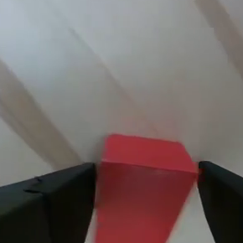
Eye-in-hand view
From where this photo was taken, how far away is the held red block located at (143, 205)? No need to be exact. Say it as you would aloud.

ten centimetres

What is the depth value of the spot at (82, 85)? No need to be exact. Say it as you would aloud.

eleven centimetres

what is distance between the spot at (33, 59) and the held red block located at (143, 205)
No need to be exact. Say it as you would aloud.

seven centimetres

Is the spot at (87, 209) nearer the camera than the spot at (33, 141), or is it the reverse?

the spot at (87, 209)

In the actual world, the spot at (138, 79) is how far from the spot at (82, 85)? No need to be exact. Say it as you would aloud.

two centimetres

